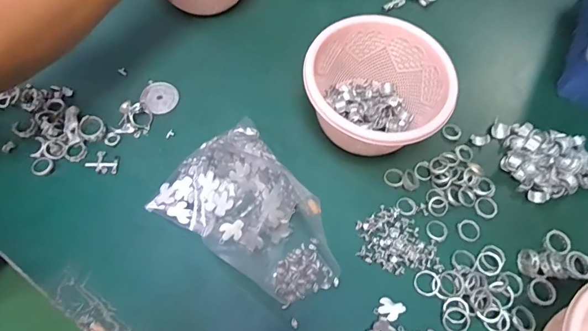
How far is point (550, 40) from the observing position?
0.553 meters

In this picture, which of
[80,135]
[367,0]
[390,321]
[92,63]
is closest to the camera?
[390,321]

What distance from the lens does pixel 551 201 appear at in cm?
44.7

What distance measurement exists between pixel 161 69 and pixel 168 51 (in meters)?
0.029

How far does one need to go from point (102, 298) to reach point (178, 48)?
30.5 cm

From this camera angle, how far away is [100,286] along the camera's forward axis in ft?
1.242

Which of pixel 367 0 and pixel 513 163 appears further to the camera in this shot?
pixel 367 0

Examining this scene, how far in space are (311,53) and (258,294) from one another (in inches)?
9.60

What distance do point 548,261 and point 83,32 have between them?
494 mm

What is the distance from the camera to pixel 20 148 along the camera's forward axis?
43.1 cm

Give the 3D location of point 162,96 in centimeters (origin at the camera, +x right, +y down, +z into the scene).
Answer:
(-15.5, -8.1, 47.3)

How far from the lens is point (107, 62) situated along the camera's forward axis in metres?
0.481

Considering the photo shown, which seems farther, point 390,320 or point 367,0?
point 367,0

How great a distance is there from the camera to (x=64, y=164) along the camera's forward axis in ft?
1.405

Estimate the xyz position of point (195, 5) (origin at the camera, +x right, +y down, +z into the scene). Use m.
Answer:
(-0.126, -0.205, 0.519)

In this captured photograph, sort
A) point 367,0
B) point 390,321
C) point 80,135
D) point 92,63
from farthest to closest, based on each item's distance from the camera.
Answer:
point 367,0, point 92,63, point 80,135, point 390,321

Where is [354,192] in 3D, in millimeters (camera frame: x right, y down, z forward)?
(66, 29, 439)

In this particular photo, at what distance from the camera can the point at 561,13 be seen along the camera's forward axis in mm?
574

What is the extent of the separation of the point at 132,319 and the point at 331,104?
0.299 meters

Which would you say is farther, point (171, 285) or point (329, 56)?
point (329, 56)

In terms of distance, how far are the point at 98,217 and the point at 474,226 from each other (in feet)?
1.278

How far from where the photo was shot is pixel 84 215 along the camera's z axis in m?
0.409

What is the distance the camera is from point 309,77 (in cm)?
39.5
